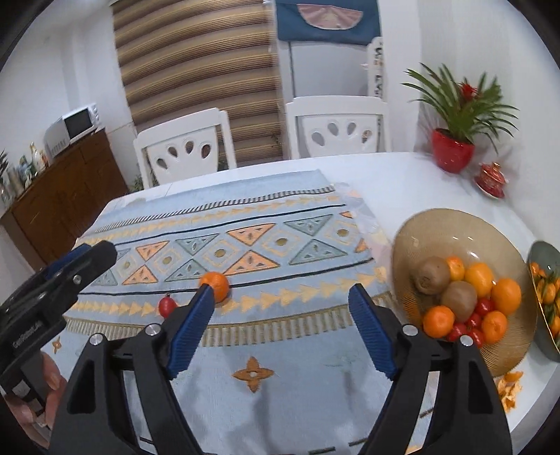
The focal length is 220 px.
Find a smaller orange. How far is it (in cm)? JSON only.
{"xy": [216, 280], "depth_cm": 26.4}
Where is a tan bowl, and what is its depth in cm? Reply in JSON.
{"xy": [442, 232], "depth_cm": 28.0}
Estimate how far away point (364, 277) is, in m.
0.28
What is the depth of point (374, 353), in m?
0.07
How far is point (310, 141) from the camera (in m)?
0.65
